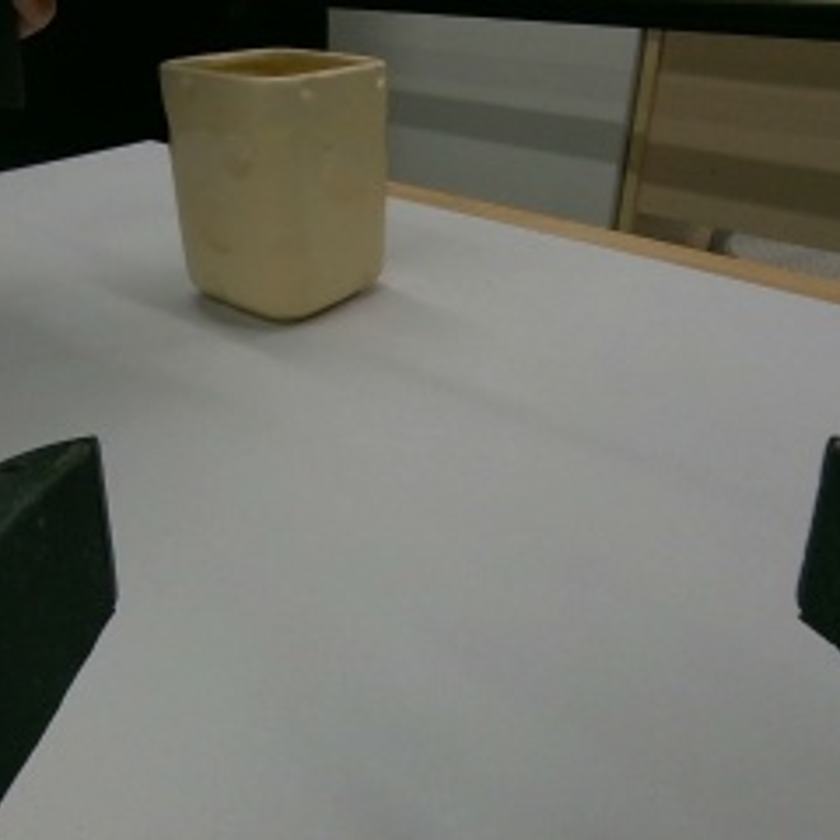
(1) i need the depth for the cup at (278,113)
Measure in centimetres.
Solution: 30.6 cm
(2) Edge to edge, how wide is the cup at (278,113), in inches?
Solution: 3.8 in
